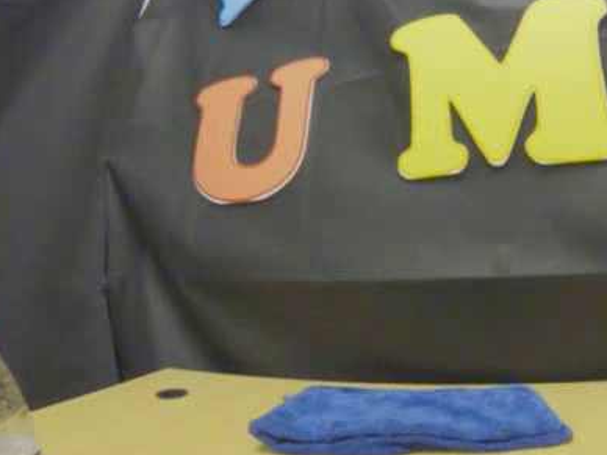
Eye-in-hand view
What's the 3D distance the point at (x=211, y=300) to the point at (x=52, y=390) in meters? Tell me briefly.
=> Roughly 0.474 metres.
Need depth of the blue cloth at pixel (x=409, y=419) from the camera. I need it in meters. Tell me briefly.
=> About 0.520 metres from the camera.
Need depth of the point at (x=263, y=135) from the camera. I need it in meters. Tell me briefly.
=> 0.982 metres, roughly.
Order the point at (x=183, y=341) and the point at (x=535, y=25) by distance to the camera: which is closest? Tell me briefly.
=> The point at (x=535, y=25) is closer.
